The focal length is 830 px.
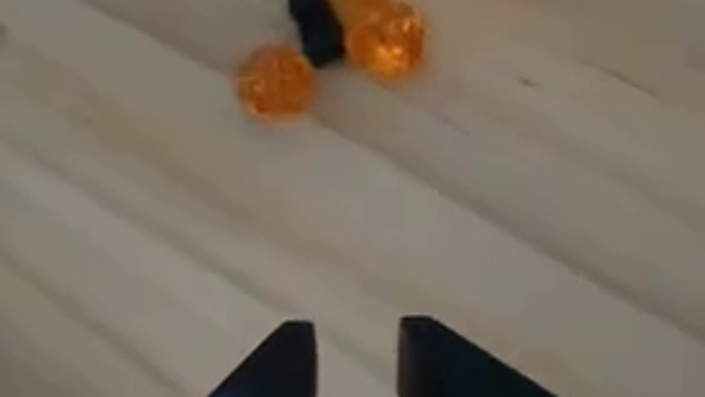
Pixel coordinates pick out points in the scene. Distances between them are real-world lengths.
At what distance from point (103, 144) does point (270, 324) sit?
85 millimetres

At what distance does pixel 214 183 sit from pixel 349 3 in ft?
0.23

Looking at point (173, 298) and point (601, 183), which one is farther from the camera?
point (173, 298)

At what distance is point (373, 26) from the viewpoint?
252mm

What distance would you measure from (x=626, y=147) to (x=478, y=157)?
0.134 ft

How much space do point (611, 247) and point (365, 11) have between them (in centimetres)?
9.9

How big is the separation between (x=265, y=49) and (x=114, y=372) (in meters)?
0.11

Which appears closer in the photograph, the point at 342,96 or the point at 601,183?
the point at 601,183

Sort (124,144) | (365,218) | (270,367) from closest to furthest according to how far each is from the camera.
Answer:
(270,367) < (365,218) < (124,144)

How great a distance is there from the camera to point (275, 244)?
257mm

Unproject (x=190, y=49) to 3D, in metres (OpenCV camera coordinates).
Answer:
(-0.054, -0.050, 0.275)

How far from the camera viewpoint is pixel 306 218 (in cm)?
25.6

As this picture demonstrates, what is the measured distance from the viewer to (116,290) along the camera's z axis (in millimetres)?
266

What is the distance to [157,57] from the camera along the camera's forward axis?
0.911 ft

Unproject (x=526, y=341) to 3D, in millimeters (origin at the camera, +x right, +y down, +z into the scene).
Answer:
(48, 40, 237)

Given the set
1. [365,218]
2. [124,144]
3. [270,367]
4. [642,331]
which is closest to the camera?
[270,367]

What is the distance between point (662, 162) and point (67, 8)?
202mm

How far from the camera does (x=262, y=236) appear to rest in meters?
0.26

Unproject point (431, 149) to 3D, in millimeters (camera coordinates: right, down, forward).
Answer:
(23, -14, 252)

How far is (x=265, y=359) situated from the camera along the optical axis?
0.09m

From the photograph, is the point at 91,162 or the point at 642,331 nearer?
the point at 642,331

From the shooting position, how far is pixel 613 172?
0.787ft

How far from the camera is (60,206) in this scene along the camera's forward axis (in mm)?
276
